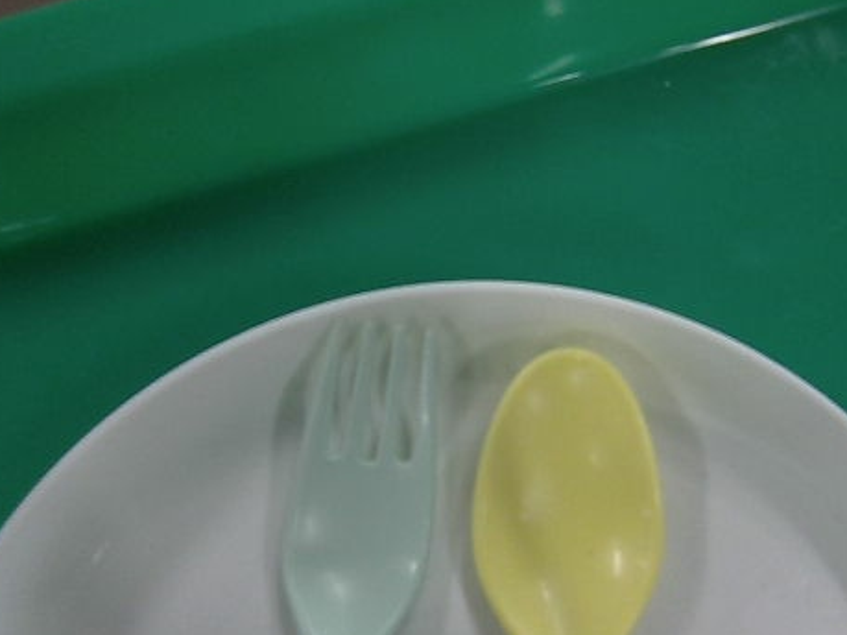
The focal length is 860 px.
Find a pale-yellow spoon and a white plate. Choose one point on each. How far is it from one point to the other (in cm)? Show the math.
Pale-yellow spoon: pixel (569, 523), depth: about 14.3 cm
White plate: pixel (836, 560), depth: about 15.2 cm
Offset across the image: about 4.9 cm
Depth offset = 15.2 - 14.3 = 0.9 cm
Total distance = sqrt(offset across the image^2 + depth offset^2) = sqrt(4.9^2 + 0.9^2) = 5.0 cm
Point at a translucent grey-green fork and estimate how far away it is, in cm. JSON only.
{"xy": [358, 539], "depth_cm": 14.6}
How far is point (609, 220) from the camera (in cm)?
16.4
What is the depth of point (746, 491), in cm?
15.3
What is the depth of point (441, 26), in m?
0.143
